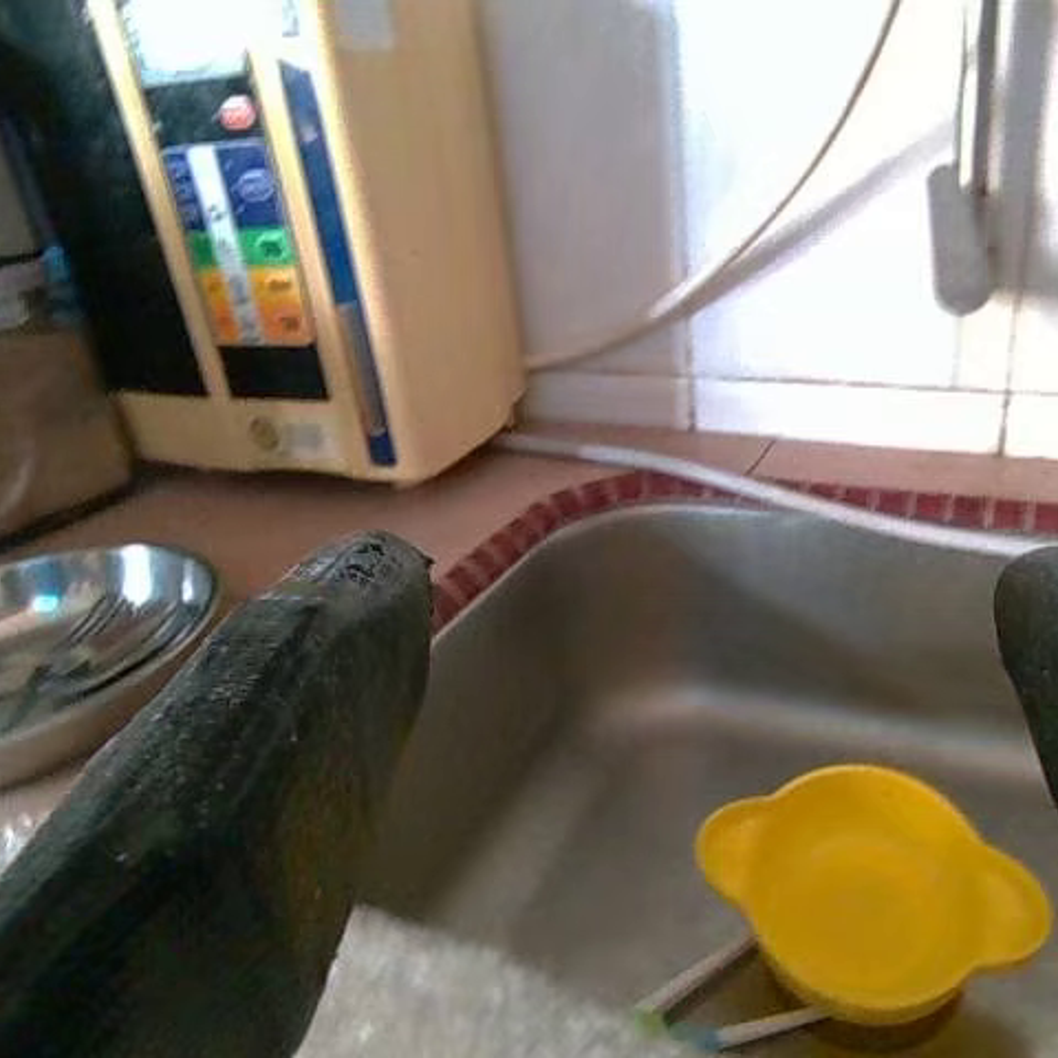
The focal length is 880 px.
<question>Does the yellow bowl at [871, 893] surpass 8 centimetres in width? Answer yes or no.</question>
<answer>yes</answer>
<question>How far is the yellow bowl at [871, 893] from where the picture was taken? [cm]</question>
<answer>41 centimetres</answer>
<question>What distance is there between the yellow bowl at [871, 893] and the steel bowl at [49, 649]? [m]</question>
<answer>0.39 metres</answer>
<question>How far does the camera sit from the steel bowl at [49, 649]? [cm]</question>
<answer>38 centimetres</answer>
